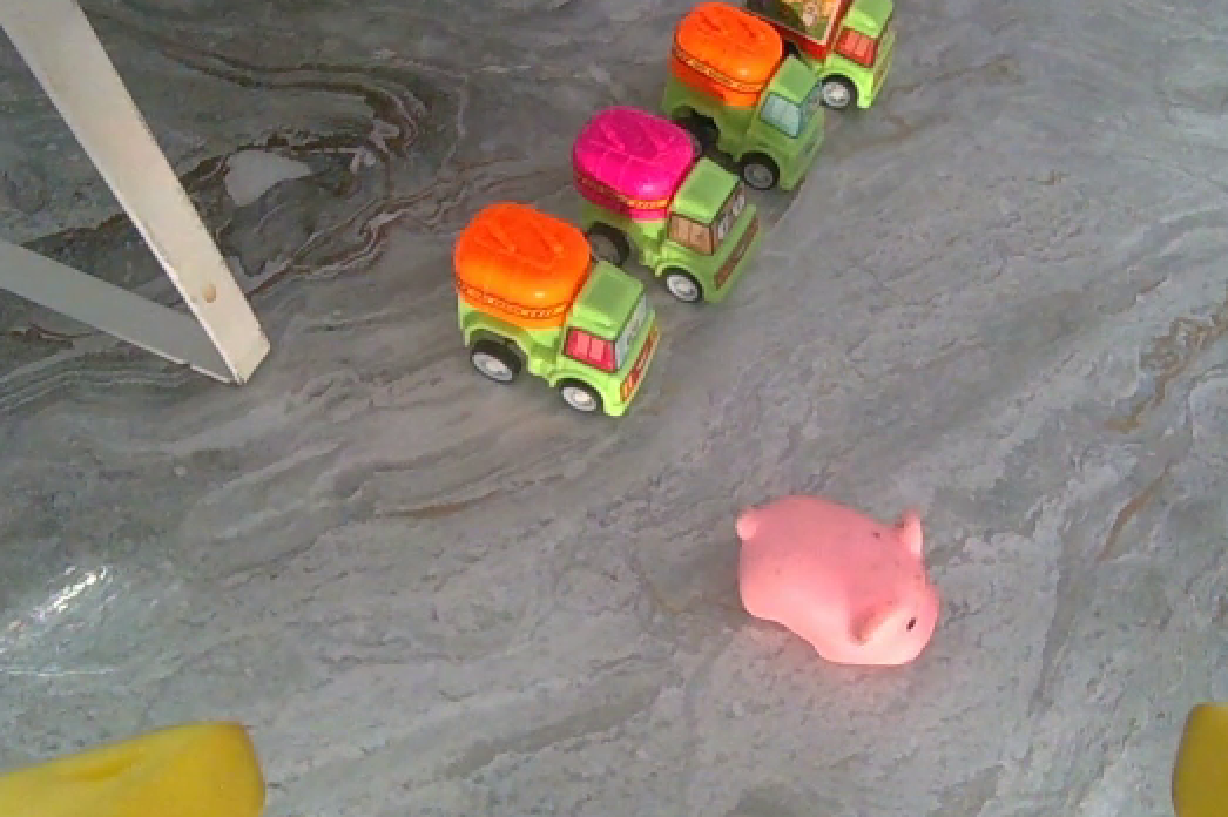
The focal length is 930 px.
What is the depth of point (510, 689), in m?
0.198
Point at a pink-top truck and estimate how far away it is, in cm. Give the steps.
Position in the image: (668, 205)
Opposite edges: (574, 160), (754, 250)
Size in the image = sqrt((754 - 574)^2 + (250 - 160)^2) = 201 px
Actual size: about 5.3 cm
Distance = focal length * actual size / size in the image = 930 * 5.3 / 201 = 24.5 cm
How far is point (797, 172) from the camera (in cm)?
27.0
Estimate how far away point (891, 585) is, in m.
0.193
